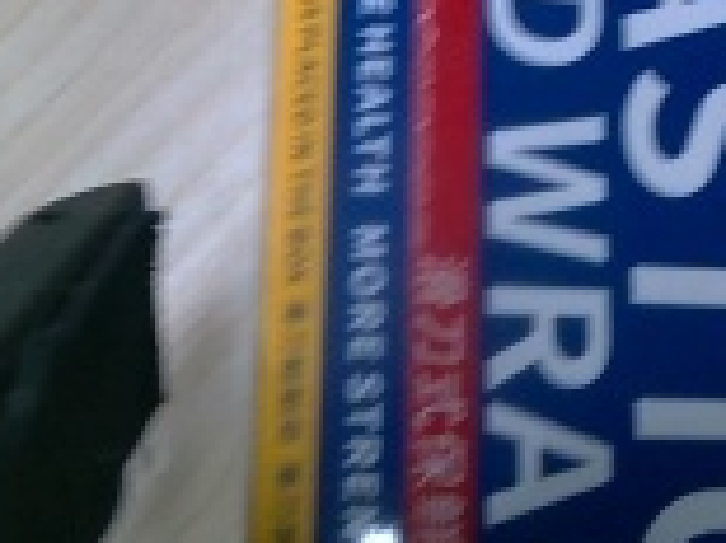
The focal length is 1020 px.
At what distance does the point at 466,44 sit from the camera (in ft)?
0.27

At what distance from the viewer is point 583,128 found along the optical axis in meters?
0.08

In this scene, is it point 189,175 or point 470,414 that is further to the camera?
point 189,175

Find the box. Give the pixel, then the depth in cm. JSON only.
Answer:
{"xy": [597, 198], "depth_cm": 8.0}

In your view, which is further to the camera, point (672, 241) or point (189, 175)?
point (189, 175)

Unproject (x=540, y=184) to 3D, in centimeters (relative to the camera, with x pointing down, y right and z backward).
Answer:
(-0.7, 1.4, -8.0)

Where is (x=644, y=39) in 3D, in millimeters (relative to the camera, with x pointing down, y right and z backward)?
(-19, 23, -82)

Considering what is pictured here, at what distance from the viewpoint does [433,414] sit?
0.252 ft

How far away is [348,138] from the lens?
0.08 meters

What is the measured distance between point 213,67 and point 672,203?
0.07 meters

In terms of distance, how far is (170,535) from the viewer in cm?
12.9

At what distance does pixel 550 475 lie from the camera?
7.7 centimetres

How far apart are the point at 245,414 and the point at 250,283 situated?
17 millimetres

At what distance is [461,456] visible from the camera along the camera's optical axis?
0.251 feet

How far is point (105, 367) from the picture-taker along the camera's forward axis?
0.08m

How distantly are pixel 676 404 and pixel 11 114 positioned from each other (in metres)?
0.10

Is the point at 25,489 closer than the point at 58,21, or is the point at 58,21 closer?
the point at 25,489
